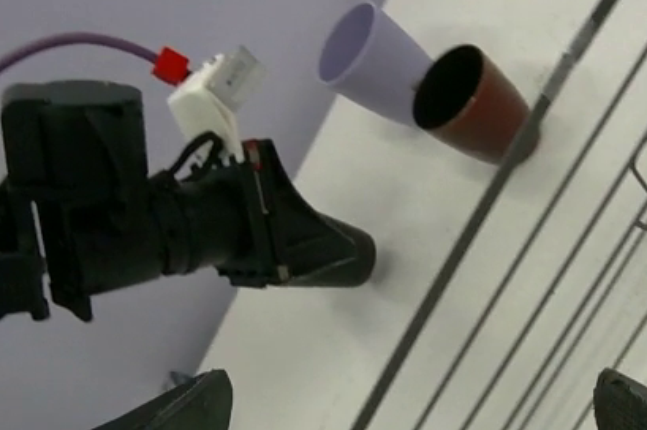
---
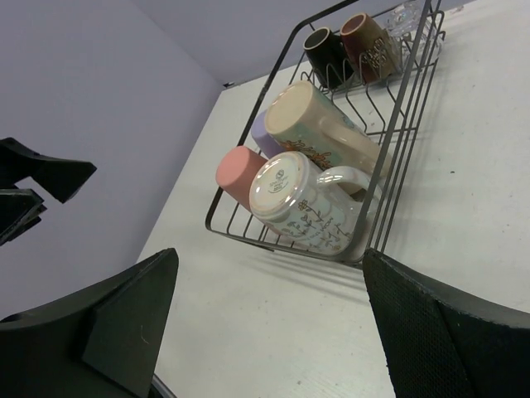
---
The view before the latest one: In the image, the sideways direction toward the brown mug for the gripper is right.
